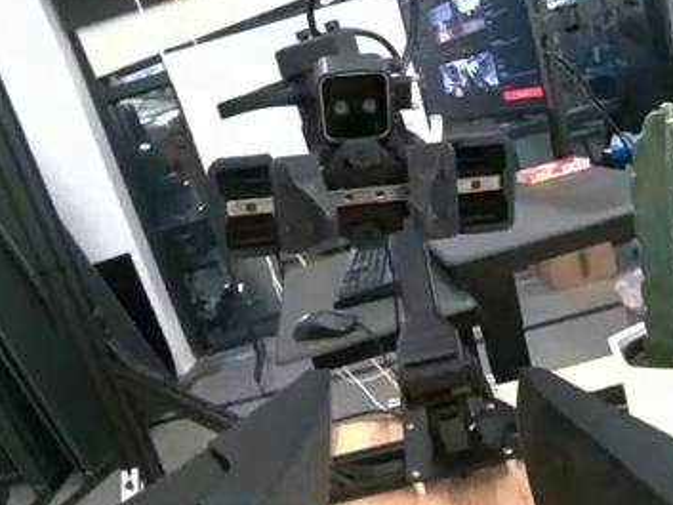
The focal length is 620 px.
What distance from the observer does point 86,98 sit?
3.587 metres

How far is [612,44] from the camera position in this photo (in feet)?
11.002

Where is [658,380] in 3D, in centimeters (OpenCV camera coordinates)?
(28.5, 11.2, 51.9)

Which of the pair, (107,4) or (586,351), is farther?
(107,4)

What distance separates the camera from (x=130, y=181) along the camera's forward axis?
12.121 ft

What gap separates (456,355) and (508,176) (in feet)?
1.103

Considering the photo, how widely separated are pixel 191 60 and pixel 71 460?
2.067 metres

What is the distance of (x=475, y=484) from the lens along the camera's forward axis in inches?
26.26

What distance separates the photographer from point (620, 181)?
121.2 centimetres

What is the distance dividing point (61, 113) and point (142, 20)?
676mm

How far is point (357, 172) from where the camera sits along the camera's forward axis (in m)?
0.368

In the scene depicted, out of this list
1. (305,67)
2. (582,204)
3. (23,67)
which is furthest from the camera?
(23,67)

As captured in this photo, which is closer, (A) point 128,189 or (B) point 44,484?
(B) point 44,484

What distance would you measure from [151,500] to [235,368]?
364.6 centimetres

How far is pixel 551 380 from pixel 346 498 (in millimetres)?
678

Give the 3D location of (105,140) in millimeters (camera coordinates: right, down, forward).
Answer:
(-1313, -641, 3643)

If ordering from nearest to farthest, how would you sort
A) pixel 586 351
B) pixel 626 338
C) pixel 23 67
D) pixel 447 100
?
1. pixel 626 338
2. pixel 447 100
3. pixel 586 351
4. pixel 23 67

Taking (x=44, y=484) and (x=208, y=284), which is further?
(x=208, y=284)

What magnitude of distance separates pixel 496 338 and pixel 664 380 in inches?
22.99

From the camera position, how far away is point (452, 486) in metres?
0.676

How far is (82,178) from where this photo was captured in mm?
3536

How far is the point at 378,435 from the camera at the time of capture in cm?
82.5

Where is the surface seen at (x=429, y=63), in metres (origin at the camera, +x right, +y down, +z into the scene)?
(0.217, -0.431, 1.422)
